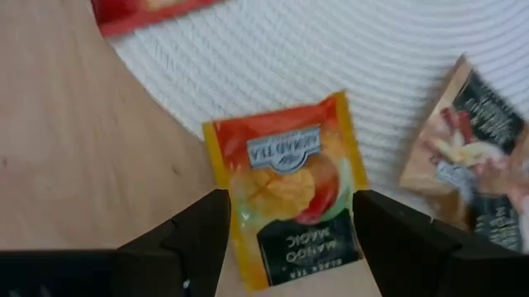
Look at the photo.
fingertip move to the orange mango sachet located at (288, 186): Left by 0.0 inches, up by 0.1 inches and forward by 0.2 inches
